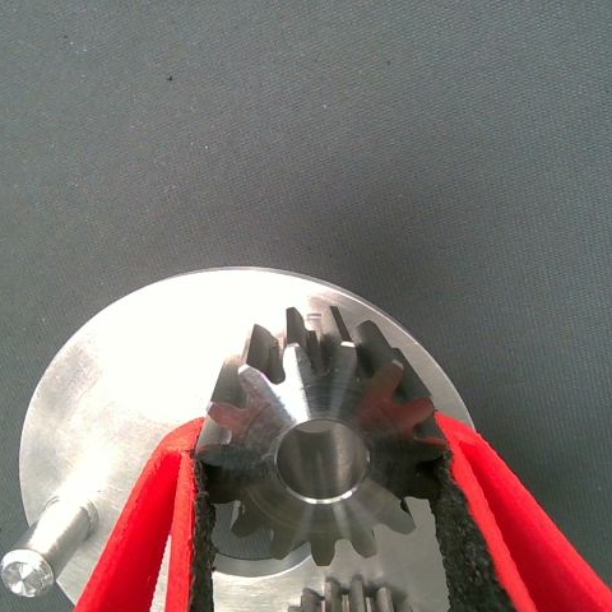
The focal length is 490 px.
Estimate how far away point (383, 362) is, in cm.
7.9
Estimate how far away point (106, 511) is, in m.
0.15
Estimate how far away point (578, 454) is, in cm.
14.4
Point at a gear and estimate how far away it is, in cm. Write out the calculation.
Position in the image: (328, 420)
Edges: (210, 403), (425, 470)
Size in pixels = √((425 - 210)² + (470 - 403)²) = 225 px
Physical size ≈ 3.8 cm
Depth = focal length × physical size / size in pixels = 490 × 3.8 / 225 = 8.3 cm
